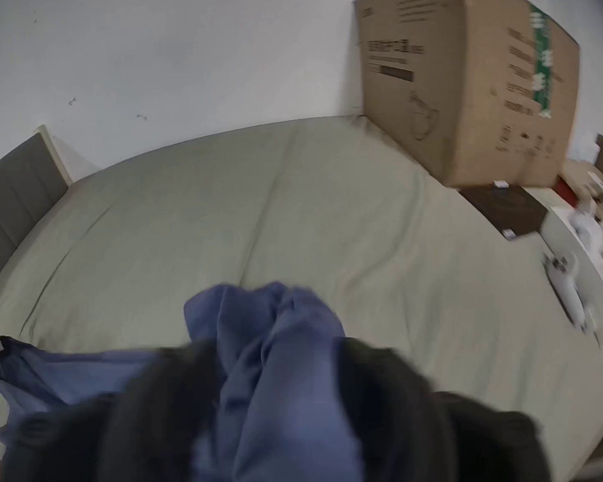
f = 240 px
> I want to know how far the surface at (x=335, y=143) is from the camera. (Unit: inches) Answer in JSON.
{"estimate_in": 25.2}
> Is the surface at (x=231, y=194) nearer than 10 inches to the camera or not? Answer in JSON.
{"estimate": false}
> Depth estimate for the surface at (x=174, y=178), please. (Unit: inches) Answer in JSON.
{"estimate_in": 23.0}
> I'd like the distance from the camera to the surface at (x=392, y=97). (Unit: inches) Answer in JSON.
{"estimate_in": 23.9}
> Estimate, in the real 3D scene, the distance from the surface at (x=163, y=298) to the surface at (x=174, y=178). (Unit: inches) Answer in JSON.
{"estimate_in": 16.5}
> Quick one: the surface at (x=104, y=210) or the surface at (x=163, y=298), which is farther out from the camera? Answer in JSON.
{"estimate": "surface at (x=104, y=210)"}
